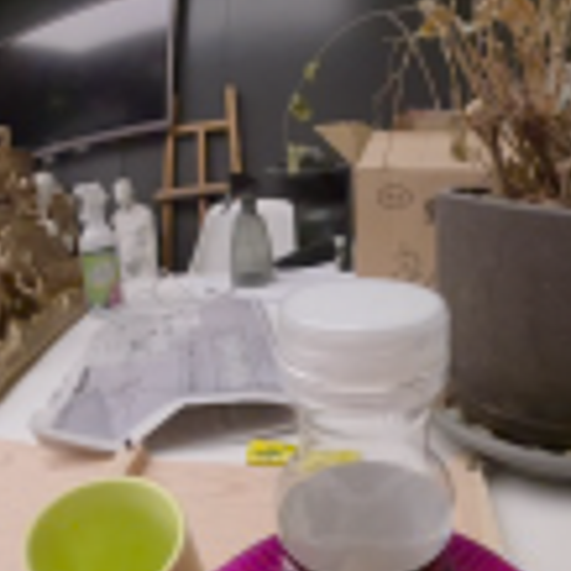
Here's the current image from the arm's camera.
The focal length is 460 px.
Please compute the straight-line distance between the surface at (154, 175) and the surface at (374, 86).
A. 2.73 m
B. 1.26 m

B

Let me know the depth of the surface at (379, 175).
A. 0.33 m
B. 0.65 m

B

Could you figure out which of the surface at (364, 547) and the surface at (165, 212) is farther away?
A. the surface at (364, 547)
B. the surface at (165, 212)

B

